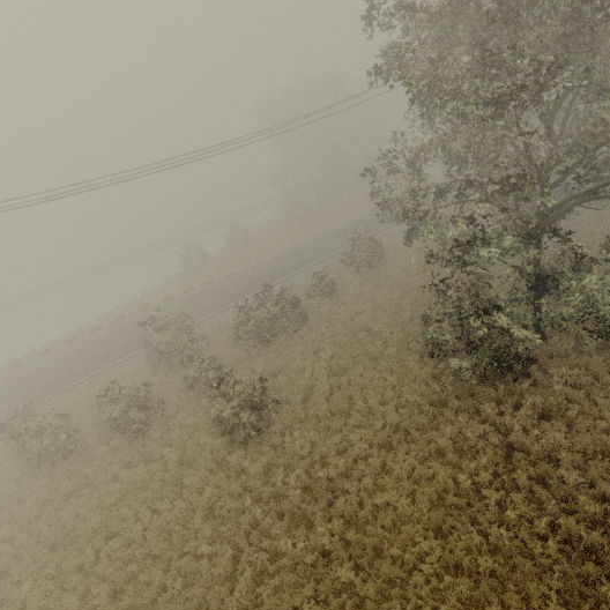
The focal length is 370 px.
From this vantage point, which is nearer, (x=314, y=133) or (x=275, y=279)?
(x=275, y=279)

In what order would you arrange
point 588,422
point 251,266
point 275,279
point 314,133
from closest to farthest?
1. point 588,422
2. point 275,279
3. point 251,266
4. point 314,133

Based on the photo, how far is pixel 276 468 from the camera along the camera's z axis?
13.0 m

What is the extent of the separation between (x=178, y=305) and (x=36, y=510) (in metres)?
19.5

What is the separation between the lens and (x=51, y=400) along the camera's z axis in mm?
24052

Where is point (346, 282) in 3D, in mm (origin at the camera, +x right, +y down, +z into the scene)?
(3023, -1574, 26797)

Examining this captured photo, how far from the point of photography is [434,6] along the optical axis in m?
10.1

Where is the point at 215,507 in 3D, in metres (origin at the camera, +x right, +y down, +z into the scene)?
(-3.14, 7.16, 12.73)

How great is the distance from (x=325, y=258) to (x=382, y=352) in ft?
52.9

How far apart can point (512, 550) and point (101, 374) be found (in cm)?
2514

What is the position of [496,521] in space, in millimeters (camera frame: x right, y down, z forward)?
(5327, 6026, 9639)

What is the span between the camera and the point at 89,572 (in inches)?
480

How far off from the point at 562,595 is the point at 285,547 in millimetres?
6949

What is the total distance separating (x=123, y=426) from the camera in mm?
18751

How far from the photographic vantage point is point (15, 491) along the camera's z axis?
17087 millimetres

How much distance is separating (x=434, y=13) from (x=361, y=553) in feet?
49.4

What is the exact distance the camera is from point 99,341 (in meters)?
30.4

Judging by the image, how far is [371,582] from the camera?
906 centimetres

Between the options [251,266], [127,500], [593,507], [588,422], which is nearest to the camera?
[593,507]

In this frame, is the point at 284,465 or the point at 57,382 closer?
the point at 284,465

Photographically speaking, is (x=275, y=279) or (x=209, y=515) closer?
(x=209, y=515)
